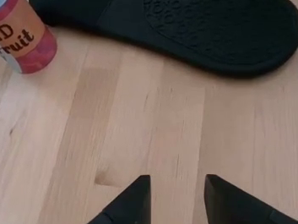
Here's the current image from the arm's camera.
axial distance tip to the red-labelled fruit can near x=4, y=27: 20 cm
left/right shift for the red-labelled fruit can near x=4, y=27: Left 16 cm
TCP vertical move in camera frame for the red-labelled fruit can near x=4, y=27: Up
